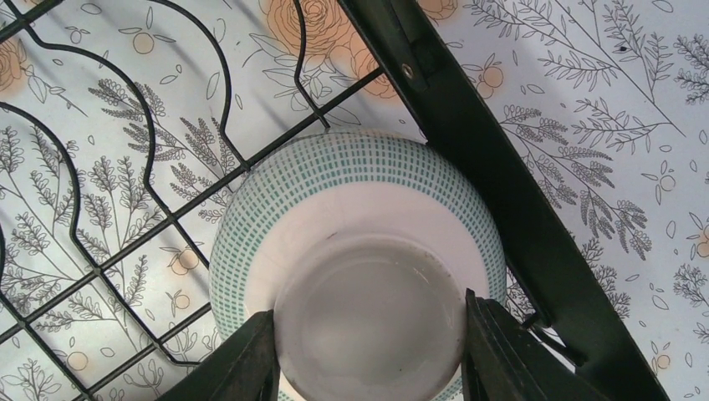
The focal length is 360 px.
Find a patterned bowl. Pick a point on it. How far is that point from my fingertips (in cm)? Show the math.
Where the fingertips would meet: pixel (363, 331), depth ≈ 9.5 cm
Patterned bowl: pixel (355, 204), depth ≈ 10.0 cm
Forward = object depth − fingertip depth = 10.0 − 9.5 = 0.5 cm
Right of the fingertips ≈ -0.2 cm
Down from the fingertips ≈ -3.4 cm
Distance = √(forward² + right² + down²) = √(0.5² + (-0.2)² + (-3.4)²) = 3.4 cm
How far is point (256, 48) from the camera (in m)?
0.16
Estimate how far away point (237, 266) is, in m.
0.10
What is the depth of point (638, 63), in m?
0.18
